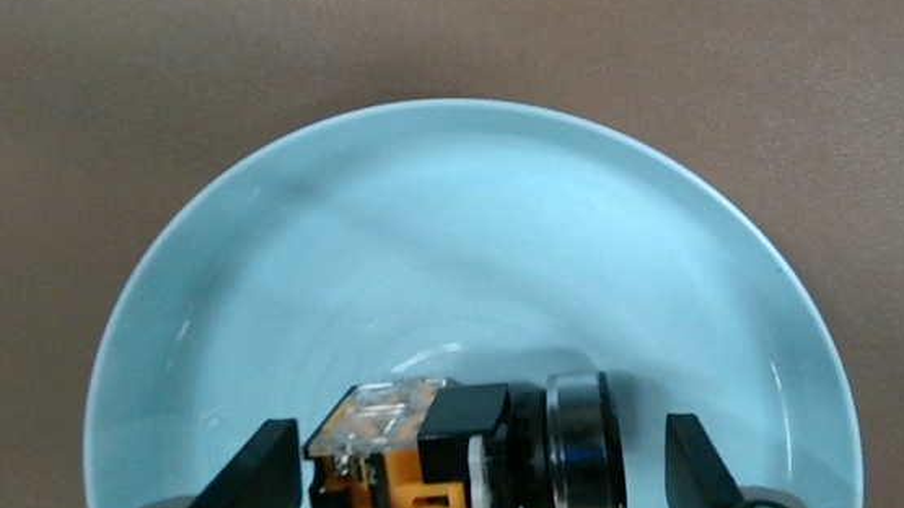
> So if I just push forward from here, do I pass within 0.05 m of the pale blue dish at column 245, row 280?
no
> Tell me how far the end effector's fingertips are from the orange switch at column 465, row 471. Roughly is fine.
4 cm
